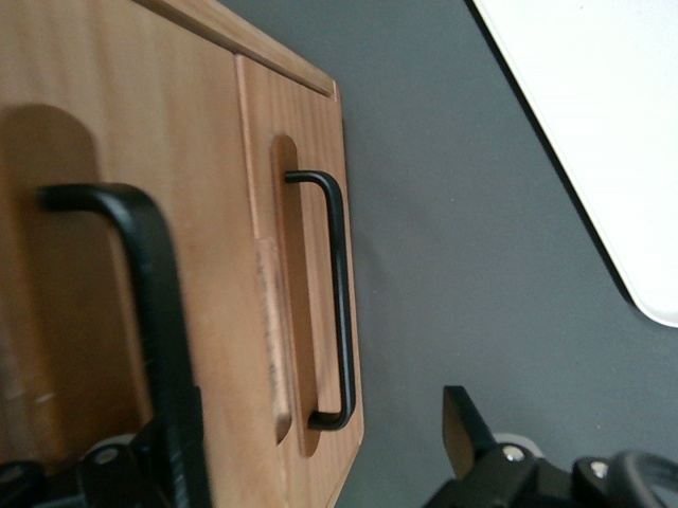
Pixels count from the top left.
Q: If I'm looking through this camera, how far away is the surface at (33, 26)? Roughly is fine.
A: The z-distance from the camera to the surface at (33, 26) is 109 millimetres.
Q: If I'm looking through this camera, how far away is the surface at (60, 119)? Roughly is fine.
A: The z-distance from the camera to the surface at (60, 119) is 115 millimetres.
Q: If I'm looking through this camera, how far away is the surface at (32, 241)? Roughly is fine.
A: The z-distance from the camera to the surface at (32, 241) is 105 millimetres.
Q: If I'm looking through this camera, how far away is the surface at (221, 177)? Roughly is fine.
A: The z-distance from the camera to the surface at (221, 177) is 188 millimetres.
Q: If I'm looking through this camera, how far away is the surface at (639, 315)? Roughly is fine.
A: The z-distance from the camera to the surface at (639, 315) is 321 millimetres.
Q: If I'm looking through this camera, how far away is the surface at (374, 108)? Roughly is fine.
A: The z-distance from the camera to the surface at (374, 108) is 354 millimetres.
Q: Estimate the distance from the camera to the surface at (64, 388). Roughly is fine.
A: From the look of it, the surface at (64, 388) is 111 millimetres from the camera.
